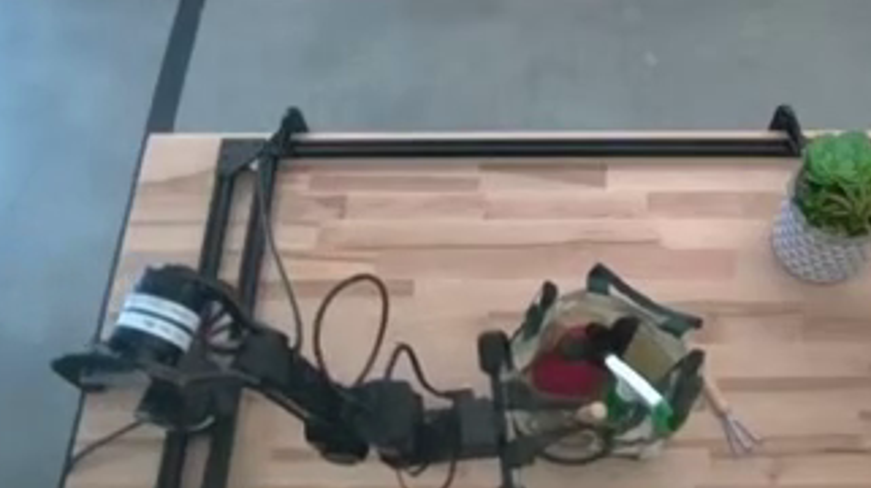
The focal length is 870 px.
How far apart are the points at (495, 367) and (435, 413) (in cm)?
7.7
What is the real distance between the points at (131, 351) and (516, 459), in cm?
36.0
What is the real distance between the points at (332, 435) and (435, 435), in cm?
10.0
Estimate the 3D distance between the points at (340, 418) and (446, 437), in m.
0.104
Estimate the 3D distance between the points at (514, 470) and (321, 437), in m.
0.192
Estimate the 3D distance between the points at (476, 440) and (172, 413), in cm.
34.2
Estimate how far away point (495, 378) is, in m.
0.880
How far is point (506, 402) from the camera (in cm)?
86.9
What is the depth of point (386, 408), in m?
0.791
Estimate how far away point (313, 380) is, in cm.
78.8
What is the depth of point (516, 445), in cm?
84.8
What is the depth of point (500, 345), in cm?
86.0
